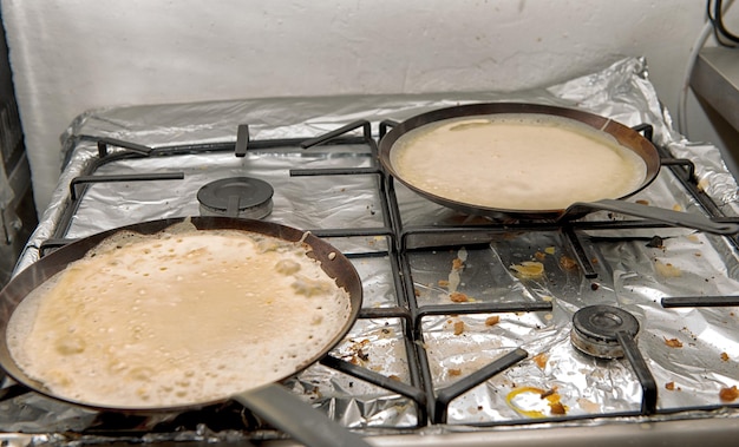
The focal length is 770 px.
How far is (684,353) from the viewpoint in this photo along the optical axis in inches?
33.1

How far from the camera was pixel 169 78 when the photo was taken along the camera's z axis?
1.40 metres

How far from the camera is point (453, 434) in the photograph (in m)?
0.72

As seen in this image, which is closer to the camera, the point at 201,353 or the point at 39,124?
the point at 201,353

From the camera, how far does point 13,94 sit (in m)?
1.38

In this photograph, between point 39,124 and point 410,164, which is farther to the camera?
point 39,124

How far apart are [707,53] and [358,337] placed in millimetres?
956

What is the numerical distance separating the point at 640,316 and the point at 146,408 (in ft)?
1.86

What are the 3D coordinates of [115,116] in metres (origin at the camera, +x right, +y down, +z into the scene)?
(-0.46, -0.19, 1.38)

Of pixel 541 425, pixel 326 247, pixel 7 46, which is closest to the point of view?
pixel 541 425

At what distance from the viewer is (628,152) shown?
3.79ft

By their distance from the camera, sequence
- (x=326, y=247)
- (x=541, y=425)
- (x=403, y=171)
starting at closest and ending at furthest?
(x=541, y=425) → (x=326, y=247) → (x=403, y=171)

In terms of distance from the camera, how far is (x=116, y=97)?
141 centimetres

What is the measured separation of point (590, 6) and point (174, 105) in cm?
78

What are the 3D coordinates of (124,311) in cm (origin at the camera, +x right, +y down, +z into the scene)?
(-26, 9, 81)

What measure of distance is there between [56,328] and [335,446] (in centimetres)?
35

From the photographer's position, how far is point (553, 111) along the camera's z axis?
1.27m

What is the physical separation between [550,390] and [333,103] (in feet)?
2.57

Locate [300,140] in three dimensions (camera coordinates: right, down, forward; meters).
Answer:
(-0.12, -0.14, 1.29)

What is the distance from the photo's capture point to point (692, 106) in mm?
1473

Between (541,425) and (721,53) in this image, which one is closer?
(541,425)

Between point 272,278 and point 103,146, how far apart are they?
53cm

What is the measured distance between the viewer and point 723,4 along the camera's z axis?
4.59ft
